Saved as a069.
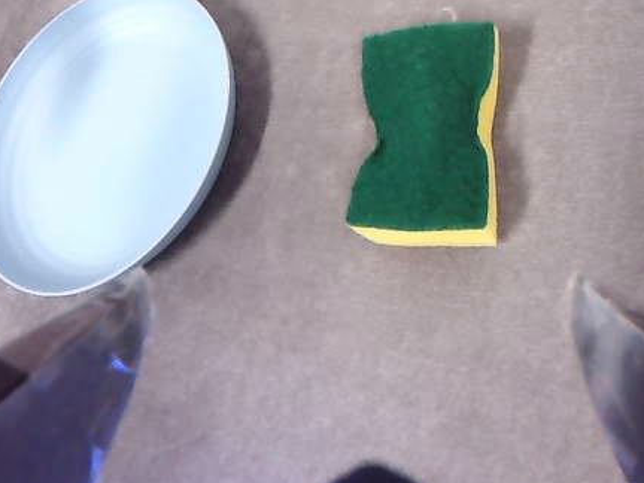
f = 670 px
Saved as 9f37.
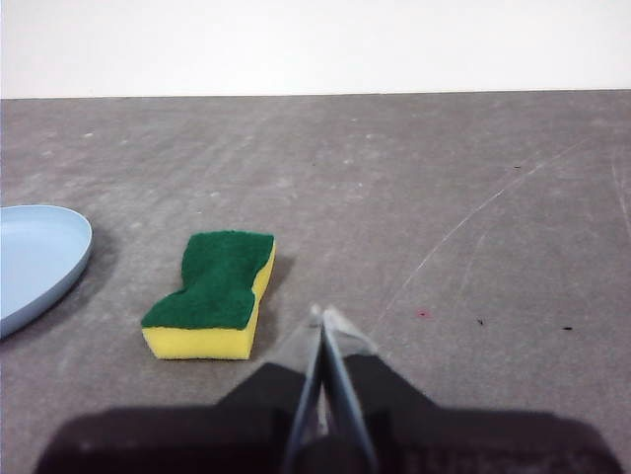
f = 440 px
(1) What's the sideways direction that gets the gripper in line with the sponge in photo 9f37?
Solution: left
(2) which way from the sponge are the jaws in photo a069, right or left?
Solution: left
